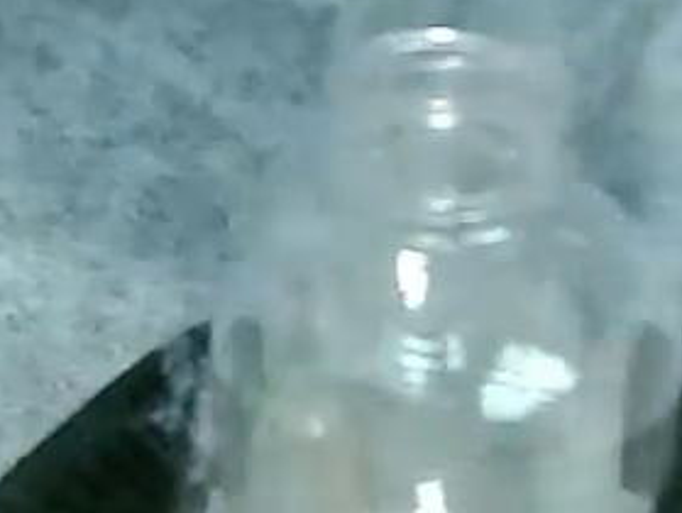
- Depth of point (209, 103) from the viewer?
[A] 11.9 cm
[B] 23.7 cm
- A
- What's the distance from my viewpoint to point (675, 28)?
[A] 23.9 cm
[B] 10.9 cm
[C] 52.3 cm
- B
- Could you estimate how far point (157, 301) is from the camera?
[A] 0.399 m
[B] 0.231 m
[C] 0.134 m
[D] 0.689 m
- C
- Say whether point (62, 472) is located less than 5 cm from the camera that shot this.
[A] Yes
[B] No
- B
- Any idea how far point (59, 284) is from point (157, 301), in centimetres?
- 1.2 cm.
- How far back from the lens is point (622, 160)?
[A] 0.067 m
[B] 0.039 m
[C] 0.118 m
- C
